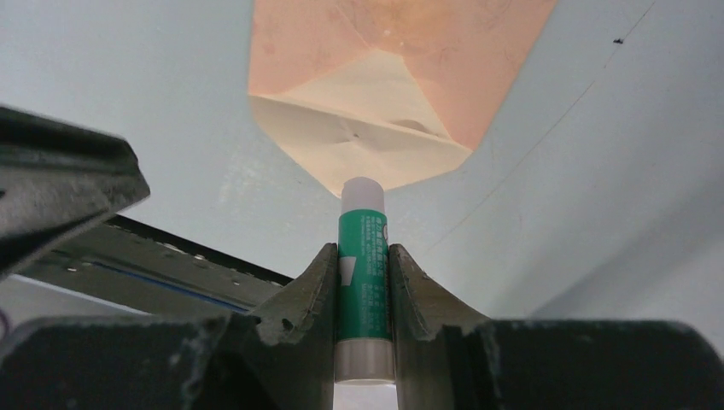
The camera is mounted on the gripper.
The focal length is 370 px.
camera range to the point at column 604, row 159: 26.7 centimeters
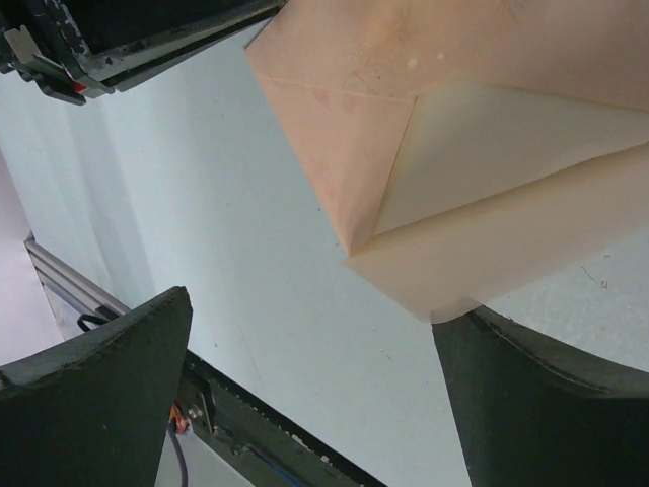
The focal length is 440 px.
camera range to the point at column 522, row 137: 14.7 centimeters
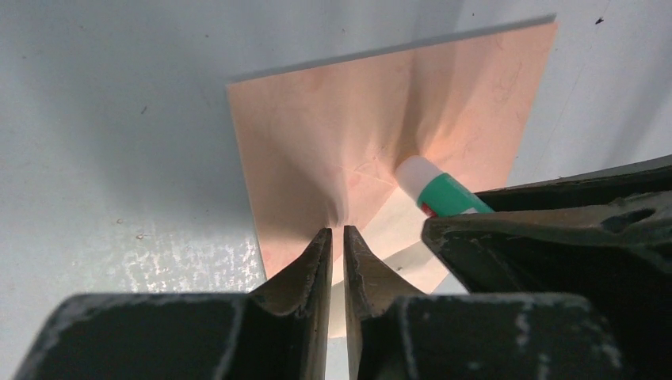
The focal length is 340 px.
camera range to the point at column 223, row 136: 10.3 centimeters
